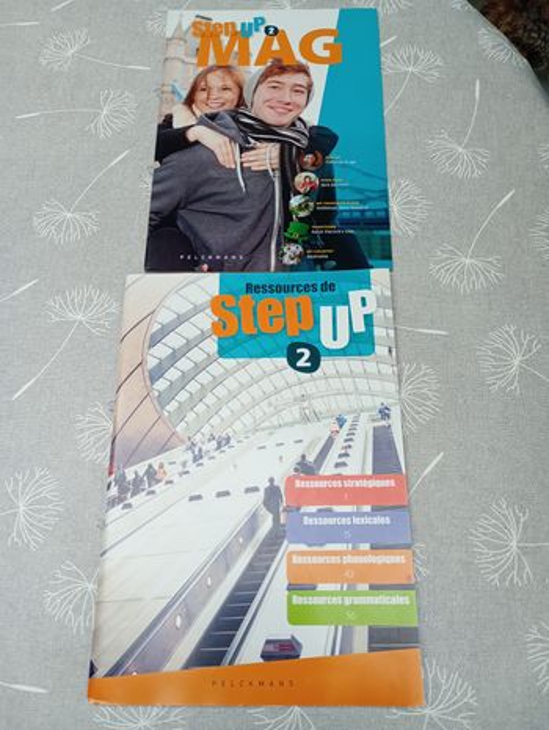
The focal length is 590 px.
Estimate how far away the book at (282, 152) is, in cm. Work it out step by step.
Endpoints: (268, 11), (268, 272)
Real size ≈ 23.6 cm
Size in the image = 272 - 11 = 261 px
Distance from the camera = focal length * real size / size in the image = 590 * 23.6 / 261 = 53.3 cm
